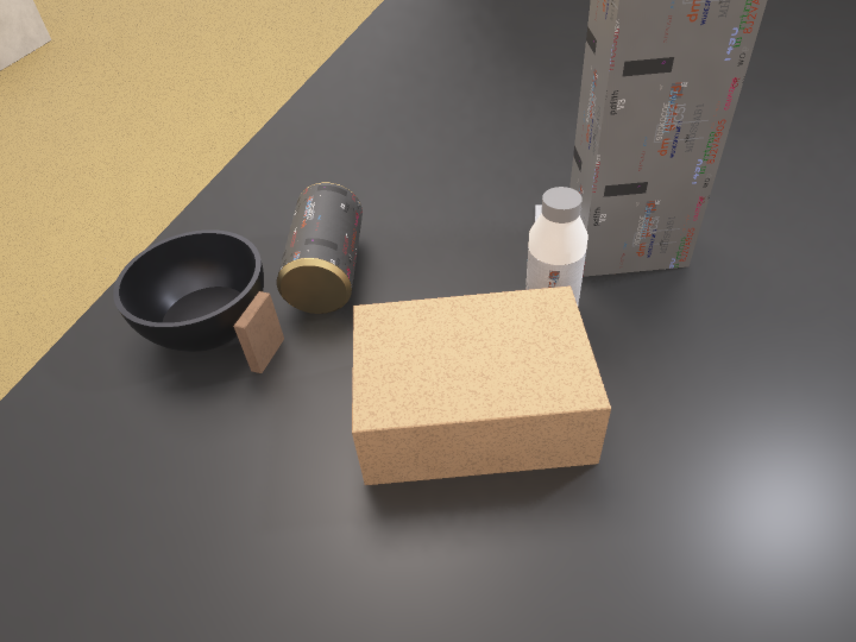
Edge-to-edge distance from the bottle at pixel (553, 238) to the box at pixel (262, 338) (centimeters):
21.7
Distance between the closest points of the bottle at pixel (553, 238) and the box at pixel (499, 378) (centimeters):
2.1
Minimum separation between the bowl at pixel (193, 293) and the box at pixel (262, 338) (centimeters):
0.8
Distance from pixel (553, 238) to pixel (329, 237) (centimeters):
19.7
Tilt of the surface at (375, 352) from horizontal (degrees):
0
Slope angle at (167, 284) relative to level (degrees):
61
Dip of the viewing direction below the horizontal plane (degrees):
45
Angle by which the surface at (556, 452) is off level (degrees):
90
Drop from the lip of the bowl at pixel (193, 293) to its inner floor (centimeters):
5.0
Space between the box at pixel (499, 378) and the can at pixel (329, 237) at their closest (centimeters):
5.8
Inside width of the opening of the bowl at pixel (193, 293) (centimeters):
11.6
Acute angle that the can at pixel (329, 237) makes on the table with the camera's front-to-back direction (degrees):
4
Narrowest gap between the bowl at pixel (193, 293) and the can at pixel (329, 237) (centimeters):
1.1
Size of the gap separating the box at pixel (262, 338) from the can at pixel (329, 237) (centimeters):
2.6
